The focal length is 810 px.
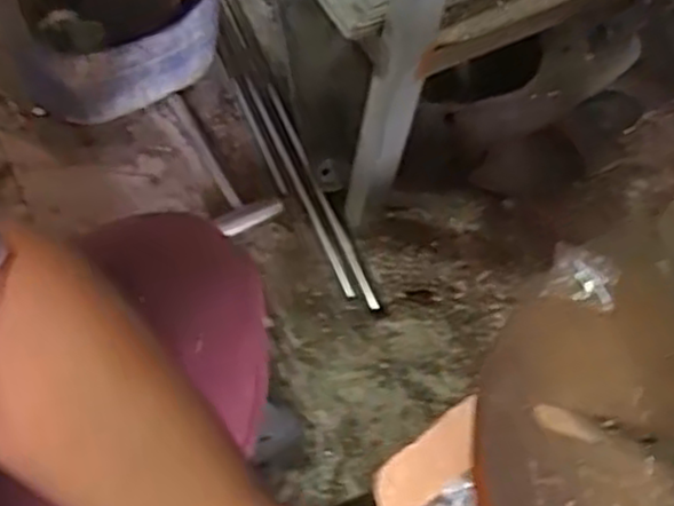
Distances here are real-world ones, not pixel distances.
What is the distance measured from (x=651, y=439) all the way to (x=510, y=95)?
0.68 metres

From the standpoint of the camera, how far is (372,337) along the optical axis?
1.06 meters

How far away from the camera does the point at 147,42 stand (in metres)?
1.02

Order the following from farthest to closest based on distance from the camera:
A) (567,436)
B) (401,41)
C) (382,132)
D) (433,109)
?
(433,109)
(382,132)
(401,41)
(567,436)

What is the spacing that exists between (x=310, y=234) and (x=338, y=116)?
168 millimetres

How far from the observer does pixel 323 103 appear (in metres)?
1.17

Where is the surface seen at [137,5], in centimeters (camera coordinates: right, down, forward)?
(-27.9, -34.9, 108.4)

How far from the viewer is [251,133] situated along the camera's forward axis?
1198 mm

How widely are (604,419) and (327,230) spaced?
0.67 metres

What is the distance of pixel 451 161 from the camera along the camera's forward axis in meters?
1.12

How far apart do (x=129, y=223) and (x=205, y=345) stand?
0.315ft

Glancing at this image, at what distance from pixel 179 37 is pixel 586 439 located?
2.569 feet

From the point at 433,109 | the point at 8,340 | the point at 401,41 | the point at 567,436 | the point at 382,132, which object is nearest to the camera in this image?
the point at 8,340

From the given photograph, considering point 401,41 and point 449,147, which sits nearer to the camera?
point 401,41

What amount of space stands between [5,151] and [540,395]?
3.141ft

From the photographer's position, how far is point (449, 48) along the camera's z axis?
0.81 meters

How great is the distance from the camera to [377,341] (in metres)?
1.06

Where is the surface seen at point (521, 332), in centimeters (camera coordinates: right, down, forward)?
(10.3, 4.4, 48.6)

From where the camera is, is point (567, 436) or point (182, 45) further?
point (182, 45)

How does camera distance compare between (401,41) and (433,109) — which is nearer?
(401,41)

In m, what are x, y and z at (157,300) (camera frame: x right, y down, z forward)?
(-0.102, 0.027, 0.451)

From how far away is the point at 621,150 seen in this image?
1.20 meters

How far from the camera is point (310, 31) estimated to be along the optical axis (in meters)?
1.21
